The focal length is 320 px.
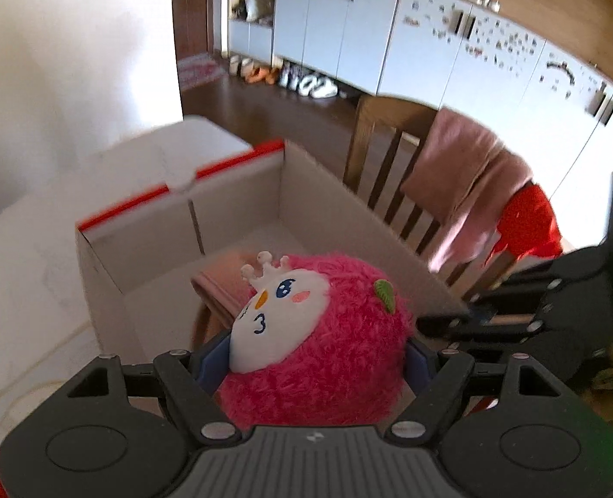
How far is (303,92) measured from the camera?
2096 millimetres

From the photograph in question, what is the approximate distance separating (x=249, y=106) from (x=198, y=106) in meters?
0.347

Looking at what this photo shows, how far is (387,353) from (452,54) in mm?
1728

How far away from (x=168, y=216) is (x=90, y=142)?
1022 millimetres

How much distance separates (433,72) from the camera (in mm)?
1452

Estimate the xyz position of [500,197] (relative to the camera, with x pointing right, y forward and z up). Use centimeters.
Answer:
(34.0, 49.2, 9.4)

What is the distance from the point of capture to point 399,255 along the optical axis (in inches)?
8.94

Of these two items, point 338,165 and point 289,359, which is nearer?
point 289,359

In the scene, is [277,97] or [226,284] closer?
[226,284]

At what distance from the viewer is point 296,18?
5.993 ft

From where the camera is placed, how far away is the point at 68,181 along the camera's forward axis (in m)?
0.384

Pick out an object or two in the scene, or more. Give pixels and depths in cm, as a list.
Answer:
- box (114, 255): 25.0 cm

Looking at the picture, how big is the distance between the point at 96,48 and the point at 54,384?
1.045m

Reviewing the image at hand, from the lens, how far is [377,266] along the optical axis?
0.831 feet

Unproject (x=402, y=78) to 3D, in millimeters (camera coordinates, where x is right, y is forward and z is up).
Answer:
(542, 1608, 975)

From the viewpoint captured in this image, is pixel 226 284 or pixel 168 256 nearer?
pixel 226 284

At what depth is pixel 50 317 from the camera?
0.259 metres

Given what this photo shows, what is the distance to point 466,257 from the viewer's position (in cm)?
65.6
